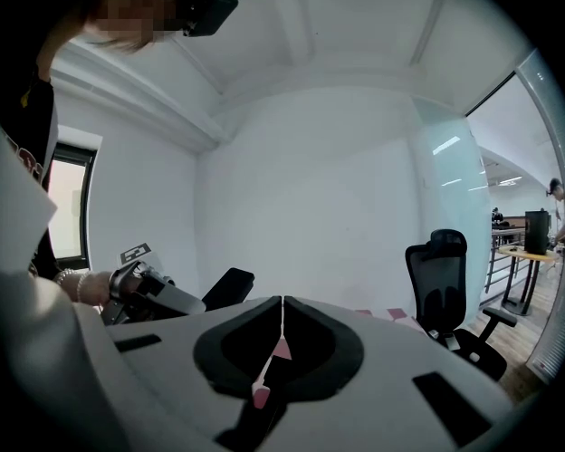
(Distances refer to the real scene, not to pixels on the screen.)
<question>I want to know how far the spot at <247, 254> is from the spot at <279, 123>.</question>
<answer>132.0 cm.</answer>
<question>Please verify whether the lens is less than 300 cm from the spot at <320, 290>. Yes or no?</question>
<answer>Yes.</answer>
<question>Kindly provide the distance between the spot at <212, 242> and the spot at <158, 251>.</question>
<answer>56.2 cm.</answer>
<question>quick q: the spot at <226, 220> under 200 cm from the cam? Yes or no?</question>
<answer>Yes.</answer>
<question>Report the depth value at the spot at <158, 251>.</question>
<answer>106.1 cm.</answer>
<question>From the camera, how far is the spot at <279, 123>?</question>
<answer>116.8 cm.</answer>
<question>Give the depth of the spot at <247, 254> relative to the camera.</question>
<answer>127.0 cm.</answer>
